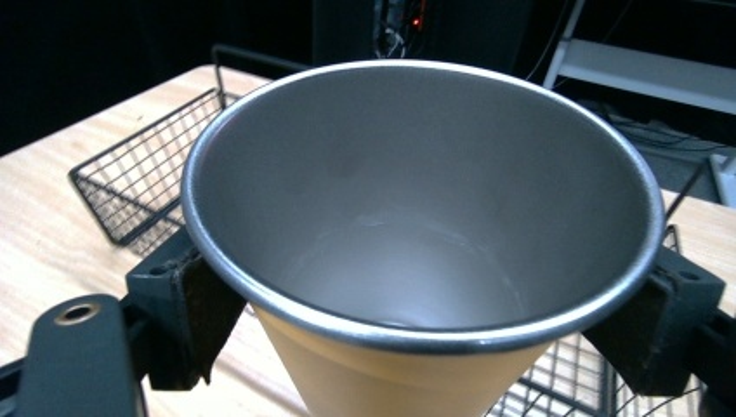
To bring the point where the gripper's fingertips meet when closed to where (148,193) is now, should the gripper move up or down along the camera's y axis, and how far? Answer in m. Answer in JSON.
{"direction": "up", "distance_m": 0.023}

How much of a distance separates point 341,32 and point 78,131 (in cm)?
109.9

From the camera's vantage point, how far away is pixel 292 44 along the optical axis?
153.4cm

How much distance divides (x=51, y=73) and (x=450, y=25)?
1531 mm

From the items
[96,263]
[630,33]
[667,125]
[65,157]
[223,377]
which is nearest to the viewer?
[223,377]

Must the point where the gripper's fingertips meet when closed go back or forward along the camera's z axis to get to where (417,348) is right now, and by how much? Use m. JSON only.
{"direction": "back", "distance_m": 0.070}

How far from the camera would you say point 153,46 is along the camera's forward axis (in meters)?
1.045

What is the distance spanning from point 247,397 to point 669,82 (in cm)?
176.9

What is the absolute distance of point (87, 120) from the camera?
444 mm

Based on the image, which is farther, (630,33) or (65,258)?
(630,33)

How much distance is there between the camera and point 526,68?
6.077 feet

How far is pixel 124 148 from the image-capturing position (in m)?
0.409

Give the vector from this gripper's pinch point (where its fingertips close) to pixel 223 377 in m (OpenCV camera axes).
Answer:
(-0.097, 0.095, 0.119)

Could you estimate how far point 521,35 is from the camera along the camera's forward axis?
4.513 feet

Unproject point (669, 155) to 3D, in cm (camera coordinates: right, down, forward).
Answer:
(129.0, -23.1, 159.1)

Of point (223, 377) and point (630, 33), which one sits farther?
point (630, 33)

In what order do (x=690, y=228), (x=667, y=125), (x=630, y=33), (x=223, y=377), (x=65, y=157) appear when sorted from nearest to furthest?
1. (x=223, y=377)
2. (x=690, y=228)
3. (x=65, y=157)
4. (x=630, y=33)
5. (x=667, y=125)

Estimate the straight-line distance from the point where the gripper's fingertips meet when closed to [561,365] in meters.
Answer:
0.197

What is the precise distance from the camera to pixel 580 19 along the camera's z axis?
5.470 ft

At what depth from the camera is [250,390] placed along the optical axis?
0.742ft

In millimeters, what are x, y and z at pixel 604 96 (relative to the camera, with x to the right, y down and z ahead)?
(1184, -562, 1855)

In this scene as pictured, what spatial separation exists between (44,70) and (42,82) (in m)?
0.027

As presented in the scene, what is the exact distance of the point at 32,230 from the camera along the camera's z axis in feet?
1.037

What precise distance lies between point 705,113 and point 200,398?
2.230m

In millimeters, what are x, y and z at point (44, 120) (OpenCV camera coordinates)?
(-752, -208, 872)

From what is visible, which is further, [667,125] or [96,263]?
[667,125]

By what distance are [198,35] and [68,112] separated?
0.442 meters
